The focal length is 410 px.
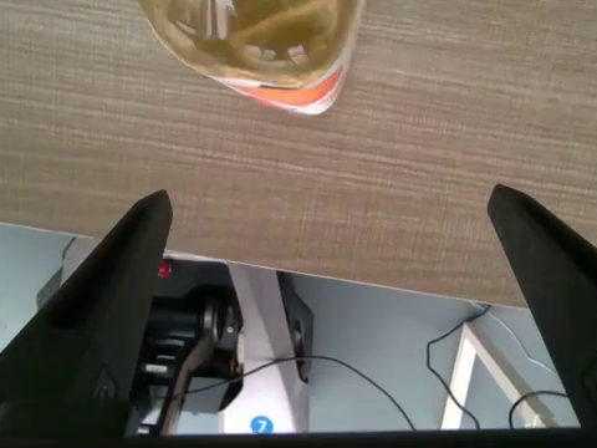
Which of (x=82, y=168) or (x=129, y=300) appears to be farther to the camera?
(x=82, y=168)

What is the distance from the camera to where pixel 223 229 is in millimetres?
248

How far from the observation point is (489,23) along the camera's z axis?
222mm

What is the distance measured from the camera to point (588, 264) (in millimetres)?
89

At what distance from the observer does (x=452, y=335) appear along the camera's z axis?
104.3 centimetres

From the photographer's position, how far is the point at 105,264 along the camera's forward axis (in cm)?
9.5

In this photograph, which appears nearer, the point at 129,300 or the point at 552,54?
the point at 129,300

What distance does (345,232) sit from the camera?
0.246 meters

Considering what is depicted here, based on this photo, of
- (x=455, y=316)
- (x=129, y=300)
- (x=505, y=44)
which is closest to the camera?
(x=129, y=300)

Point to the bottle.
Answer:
(253, 44)

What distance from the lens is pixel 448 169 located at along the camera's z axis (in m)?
0.238

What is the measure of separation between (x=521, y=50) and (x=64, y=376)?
25.6cm

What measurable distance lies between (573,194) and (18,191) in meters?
0.336

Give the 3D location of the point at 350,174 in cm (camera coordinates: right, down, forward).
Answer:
(3.0, -2.9, 23.9)

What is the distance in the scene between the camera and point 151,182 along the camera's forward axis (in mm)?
244

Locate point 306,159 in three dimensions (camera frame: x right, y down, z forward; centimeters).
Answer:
(0.5, -3.7, 23.8)

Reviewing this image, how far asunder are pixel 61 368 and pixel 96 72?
0.692 feet

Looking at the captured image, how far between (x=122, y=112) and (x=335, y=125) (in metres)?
0.124
